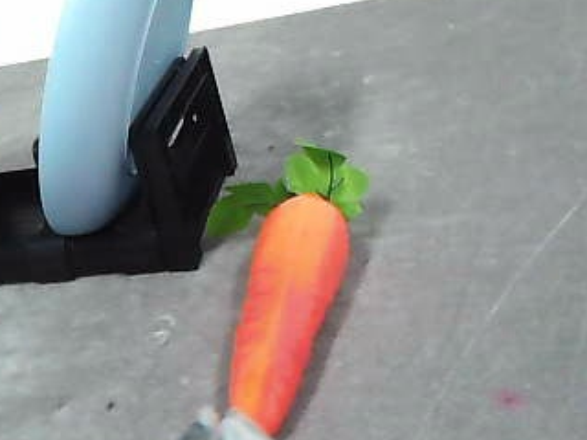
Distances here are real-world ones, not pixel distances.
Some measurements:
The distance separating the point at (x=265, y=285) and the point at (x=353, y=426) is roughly 7.2 cm.
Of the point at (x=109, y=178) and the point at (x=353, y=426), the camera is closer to the point at (x=353, y=426).
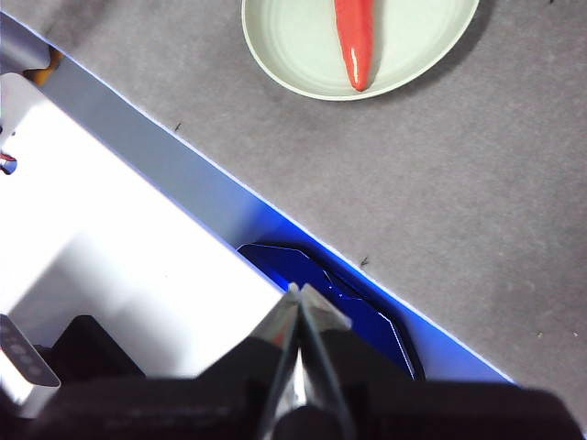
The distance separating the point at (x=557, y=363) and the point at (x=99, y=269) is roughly 38.6 cm.
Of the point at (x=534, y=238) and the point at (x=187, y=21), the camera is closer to the point at (x=534, y=238).
